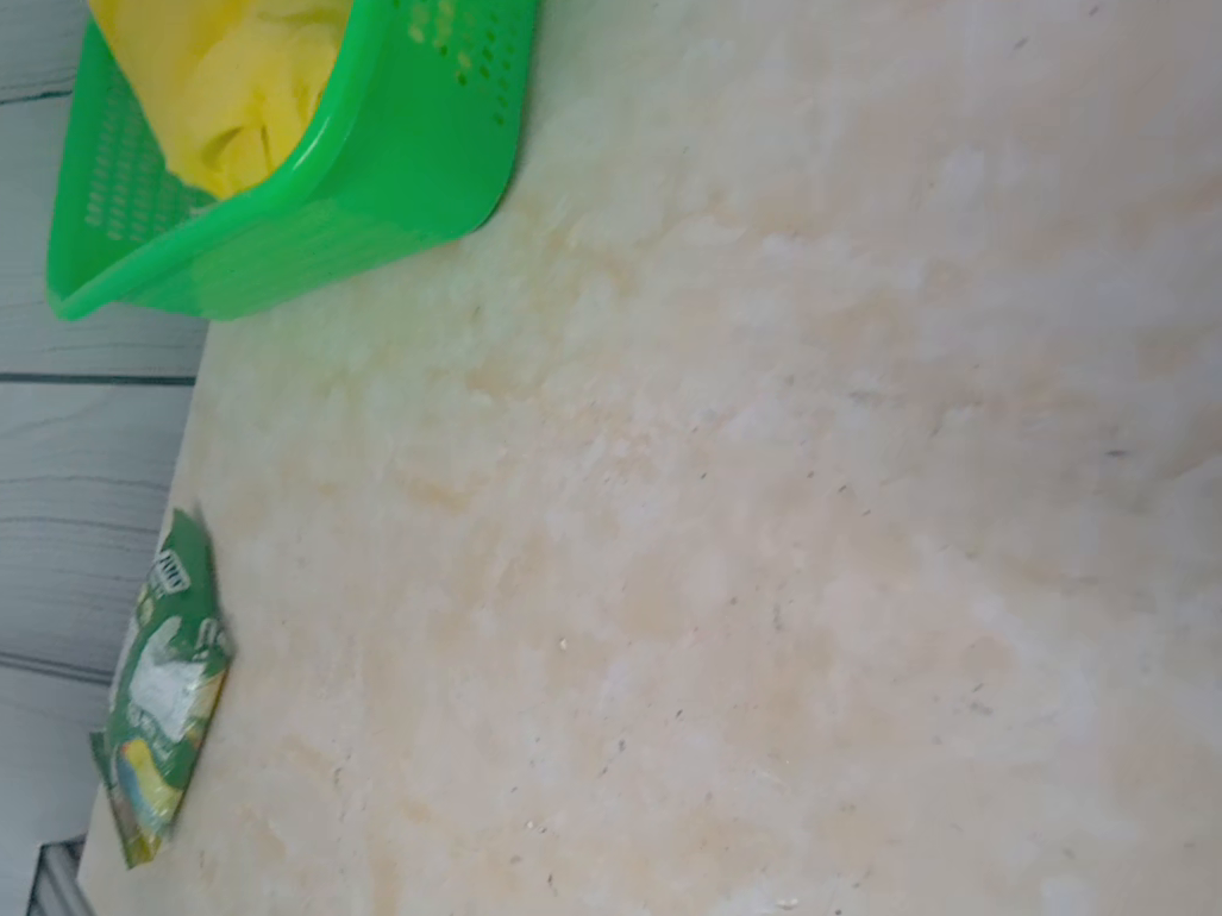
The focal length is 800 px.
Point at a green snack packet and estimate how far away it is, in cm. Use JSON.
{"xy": [161, 683], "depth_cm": 48.5}
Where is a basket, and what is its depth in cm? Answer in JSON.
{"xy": [440, 79], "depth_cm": 30.9}
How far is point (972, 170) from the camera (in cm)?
22.3
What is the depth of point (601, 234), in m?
0.318
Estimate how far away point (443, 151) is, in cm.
32.6
